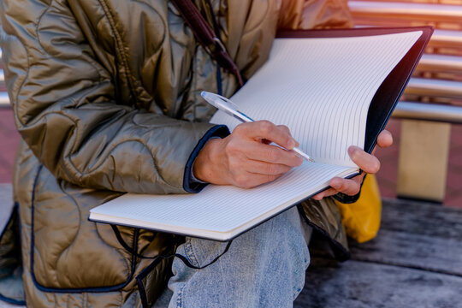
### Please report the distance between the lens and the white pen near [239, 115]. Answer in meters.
about 0.882 m

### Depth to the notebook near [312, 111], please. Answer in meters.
about 0.932 m

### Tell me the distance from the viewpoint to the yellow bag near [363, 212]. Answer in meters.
about 1.153 m

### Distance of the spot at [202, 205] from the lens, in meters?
about 0.864 m

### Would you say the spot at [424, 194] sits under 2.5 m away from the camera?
yes

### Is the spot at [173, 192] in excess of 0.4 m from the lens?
yes

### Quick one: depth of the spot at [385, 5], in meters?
about 1.271 m

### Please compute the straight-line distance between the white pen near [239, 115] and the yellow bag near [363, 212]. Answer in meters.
about 0.343 m

